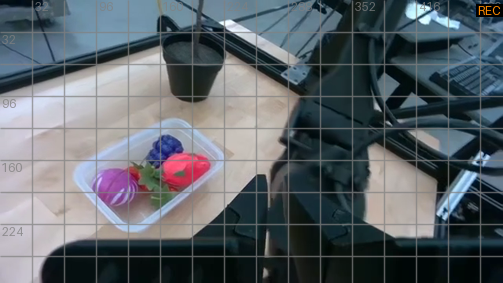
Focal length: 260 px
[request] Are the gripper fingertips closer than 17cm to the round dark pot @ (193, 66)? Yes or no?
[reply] No.
